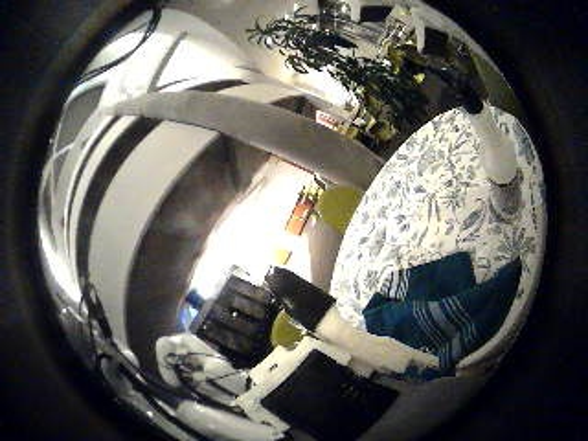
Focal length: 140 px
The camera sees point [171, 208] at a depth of 1.43 metres.
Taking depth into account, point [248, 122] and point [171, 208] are 1.45 metres apart.
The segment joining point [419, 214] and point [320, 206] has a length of 1.08 metres.
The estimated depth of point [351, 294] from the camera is 0.45 metres.
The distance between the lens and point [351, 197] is 1.33 metres.
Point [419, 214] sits 0.31 metres from the camera.
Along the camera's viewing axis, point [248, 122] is 1.46 metres out.
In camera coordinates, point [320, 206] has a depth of 1.38 metres.
